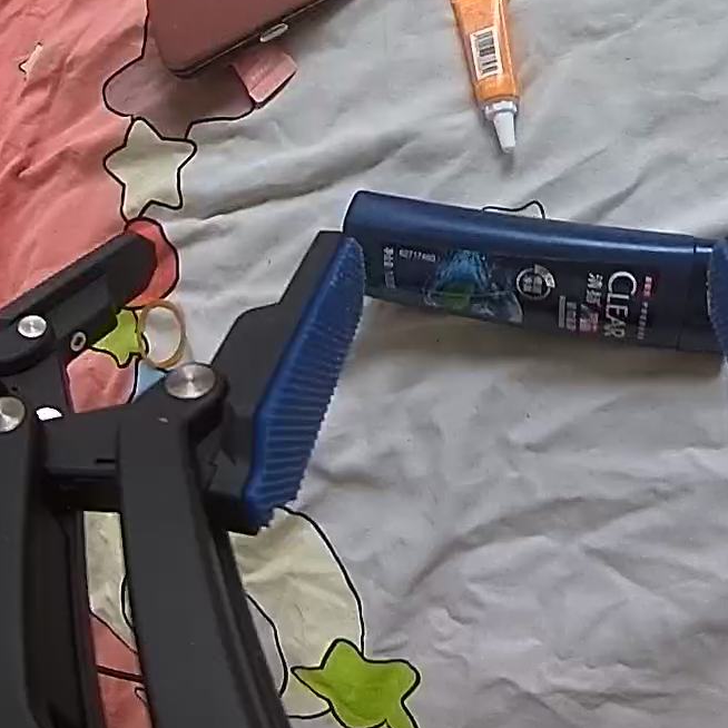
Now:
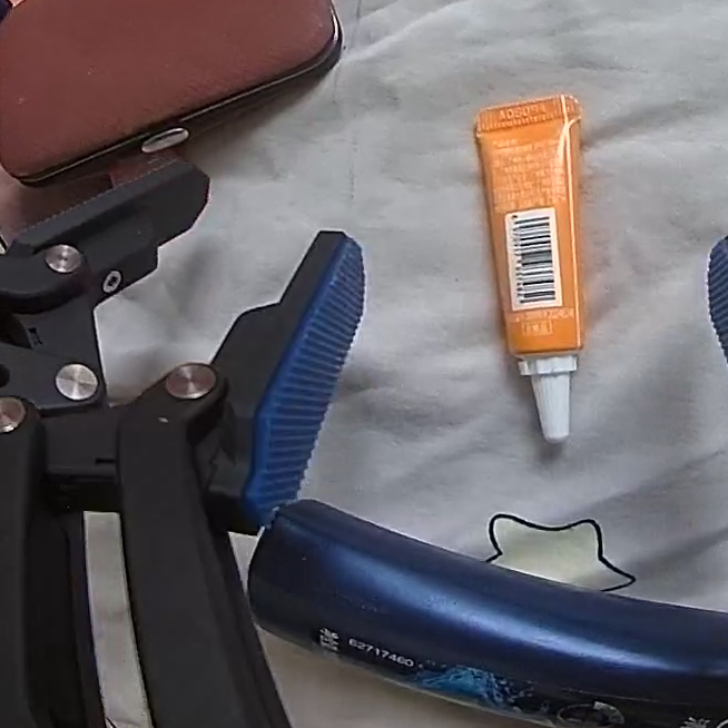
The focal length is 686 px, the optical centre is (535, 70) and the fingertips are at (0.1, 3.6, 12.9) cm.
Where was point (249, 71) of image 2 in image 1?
out of view
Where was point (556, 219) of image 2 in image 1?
[496, 31]
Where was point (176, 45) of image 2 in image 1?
out of view
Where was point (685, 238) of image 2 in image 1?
[569, 36]
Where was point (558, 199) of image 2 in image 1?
[496, 22]
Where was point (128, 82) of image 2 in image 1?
[245, 4]
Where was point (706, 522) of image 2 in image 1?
[599, 192]
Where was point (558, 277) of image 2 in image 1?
[499, 59]
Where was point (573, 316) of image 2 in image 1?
[510, 78]
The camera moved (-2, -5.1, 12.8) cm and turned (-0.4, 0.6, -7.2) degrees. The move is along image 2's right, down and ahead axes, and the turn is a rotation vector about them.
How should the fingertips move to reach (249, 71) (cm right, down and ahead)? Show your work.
In image 1: out of view, so can't triangulate
Estimated depth ≈ 15.9 cm
Right of the camera ≈ -7.0 cm
Down from the camera ≈ 0.0 cm
Offset = (right, down, depth) - fingertips = (-7.0, 0.0, 15.9) - (0.1, 3.6, 12.9) = (-7.1, -3.6, 3.0) cm
Is that point where the fingertips would close? no
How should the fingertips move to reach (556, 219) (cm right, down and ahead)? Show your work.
In image 1: (496, 31)
Lens distortion: small
With the camera's turn undone = (496, 31) rotated by (0.4, -0.6, 7.2) degrees = (494, 21)
Disparity in y = 21 - 219 = -198 px
Pixels from centre = 21 - 70 = -49 px
Depth = (focal length · move down - pixels from centre · move ahead) / disparity = (686 · (-5.1) - (-49) · 12.8) / (-198) = (-3498.6 - (-627.2)) / (-198) = -2871.4 / (-198) = 14.5 cm
Right of the camera = (x - centre x) · depth / focal length = (556 - 535) · 14.5 / 686 = 0.4 cm
Down from the camera = (y - centre y) · depth / focal length = (219 - 70) · 14.5 / 686 = 3.1 cm
Offset = (right, down, depth) - fingertips = (0.4, 3.1, 14.5) - (0.1, 3.6, 12.9) = (0.3, -0.5, 1.6) cm
Is that point where the fingertips would close? no
